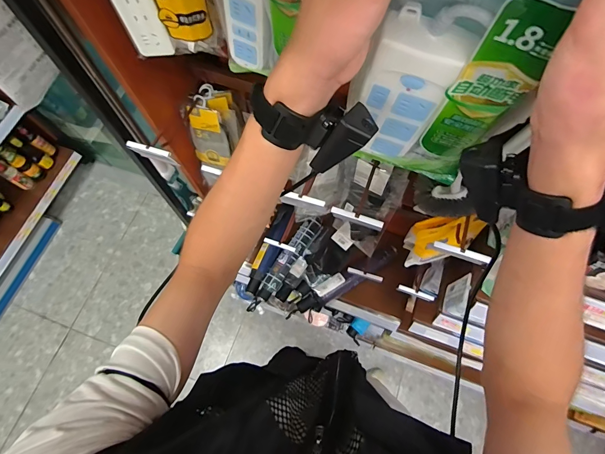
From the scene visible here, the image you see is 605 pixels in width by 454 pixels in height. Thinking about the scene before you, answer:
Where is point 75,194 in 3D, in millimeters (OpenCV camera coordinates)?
(-1260, -179, 1870)

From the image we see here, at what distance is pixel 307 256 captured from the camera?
1.061 metres

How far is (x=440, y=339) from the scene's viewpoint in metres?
0.935

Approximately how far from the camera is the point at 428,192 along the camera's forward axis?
0.546 m

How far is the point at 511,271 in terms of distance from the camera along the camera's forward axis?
0.295 m

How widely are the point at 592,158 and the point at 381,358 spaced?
1.483 m

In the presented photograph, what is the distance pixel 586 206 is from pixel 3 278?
6.968 feet

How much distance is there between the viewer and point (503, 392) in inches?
13.27

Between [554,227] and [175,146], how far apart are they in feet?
2.210

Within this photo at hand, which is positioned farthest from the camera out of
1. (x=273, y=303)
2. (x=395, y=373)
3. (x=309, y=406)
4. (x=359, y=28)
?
(x=395, y=373)

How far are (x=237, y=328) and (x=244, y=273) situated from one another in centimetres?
65.7

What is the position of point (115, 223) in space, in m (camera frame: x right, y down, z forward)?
(-1.018, -0.018, 1.831)

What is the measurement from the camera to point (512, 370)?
32.8cm

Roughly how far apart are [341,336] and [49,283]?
4.789 feet

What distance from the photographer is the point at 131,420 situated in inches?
10.56

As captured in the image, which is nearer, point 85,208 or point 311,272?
point 311,272

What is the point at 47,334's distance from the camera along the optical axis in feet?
5.272

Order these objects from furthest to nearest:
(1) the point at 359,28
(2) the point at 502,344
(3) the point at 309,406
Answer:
(3) the point at 309,406
(2) the point at 502,344
(1) the point at 359,28

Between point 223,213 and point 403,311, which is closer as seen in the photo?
point 223,213

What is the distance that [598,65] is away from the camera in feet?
0.559

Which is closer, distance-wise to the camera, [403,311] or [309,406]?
[309,406]

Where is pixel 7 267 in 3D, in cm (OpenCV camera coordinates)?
(-140.5, 19.2, 160.5)

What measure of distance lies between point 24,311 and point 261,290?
1370 mm
